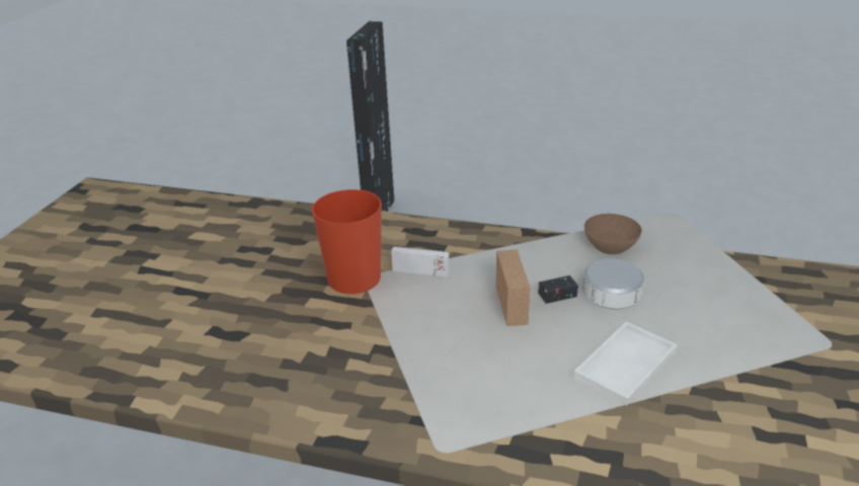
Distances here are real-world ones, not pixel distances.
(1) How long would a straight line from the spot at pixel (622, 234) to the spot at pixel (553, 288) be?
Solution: 0.209 m
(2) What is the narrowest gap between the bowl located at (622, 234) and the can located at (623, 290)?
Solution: 0.039 m
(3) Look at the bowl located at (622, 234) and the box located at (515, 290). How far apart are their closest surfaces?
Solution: 0.145 m
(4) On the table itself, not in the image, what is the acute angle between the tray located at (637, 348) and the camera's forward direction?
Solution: 43°
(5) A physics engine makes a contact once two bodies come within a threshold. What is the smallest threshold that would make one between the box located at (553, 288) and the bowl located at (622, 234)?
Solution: 0.091 m
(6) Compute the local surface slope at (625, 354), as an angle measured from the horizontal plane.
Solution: 0°
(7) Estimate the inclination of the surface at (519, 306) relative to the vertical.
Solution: 0°
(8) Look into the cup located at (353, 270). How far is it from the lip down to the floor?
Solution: 0.124 m
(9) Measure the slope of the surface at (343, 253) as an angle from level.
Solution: 86°
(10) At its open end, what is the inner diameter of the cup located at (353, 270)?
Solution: 0.096 m
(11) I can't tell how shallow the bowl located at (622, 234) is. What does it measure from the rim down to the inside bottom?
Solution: 0.027 m
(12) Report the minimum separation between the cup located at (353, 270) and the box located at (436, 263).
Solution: 0.017 m
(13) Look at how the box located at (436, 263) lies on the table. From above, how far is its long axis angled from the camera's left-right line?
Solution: 13°
